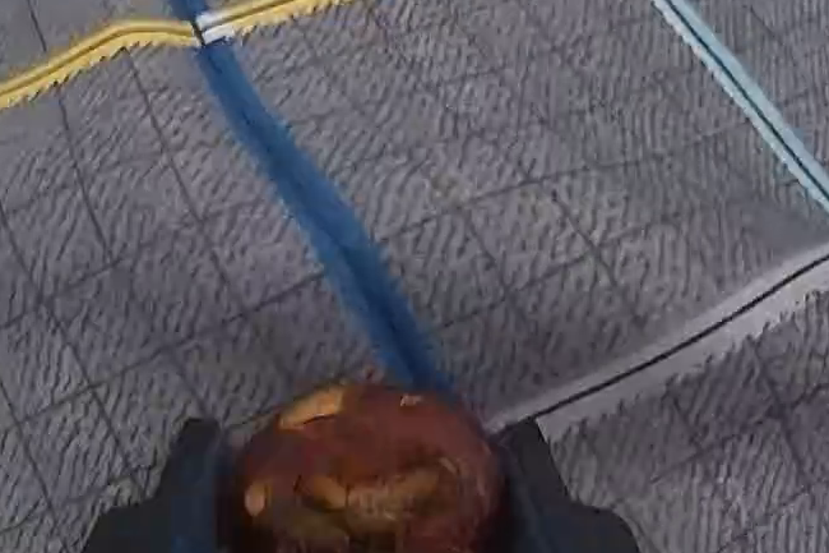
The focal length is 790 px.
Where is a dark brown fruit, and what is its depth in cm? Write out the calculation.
Position in the image: (365, 503)
Edges: (230, 494), (496, 532)
Apparent size = √((496 − 230)² + (532 − 494)²) = 269 px
Physical size ≈ 3.8 cm
Distance from the camera = focal length × physical size ÷ apparent size = 790 × 3.8 ÷ 269 = 11.2 cm
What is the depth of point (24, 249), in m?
0.138
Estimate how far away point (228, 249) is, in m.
0.131
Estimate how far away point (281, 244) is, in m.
0.130
